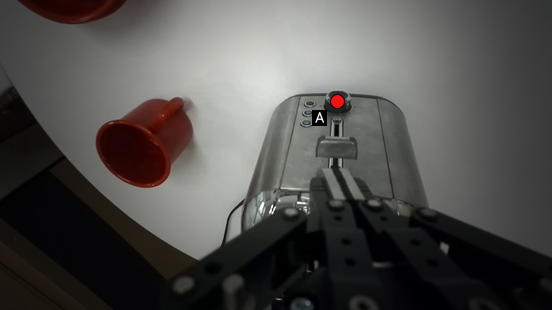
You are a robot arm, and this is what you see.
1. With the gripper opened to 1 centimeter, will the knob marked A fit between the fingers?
no
